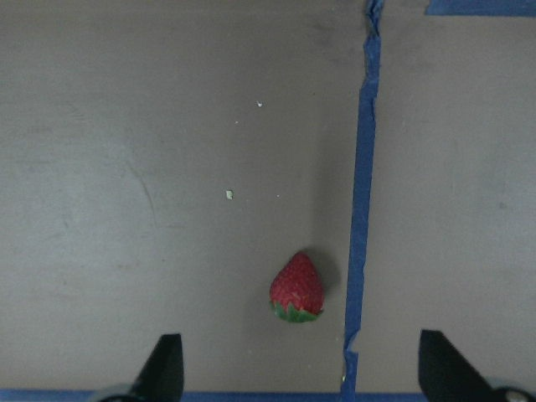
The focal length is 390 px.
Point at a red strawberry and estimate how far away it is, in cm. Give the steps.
Position in the image: (296, 293)
Edge pixels: (291, 258), (299, 322)
Span in pixels = √((299 - 291)² + (322 - 258)²) = 64 px
True span ≈ 3.5 cm
Depth = focal length × true span / span in pixels = 390 × 3.5 / 64 = 21.3 cm
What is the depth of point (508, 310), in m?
0.23
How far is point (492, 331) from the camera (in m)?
0.23
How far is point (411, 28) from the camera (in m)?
0.20
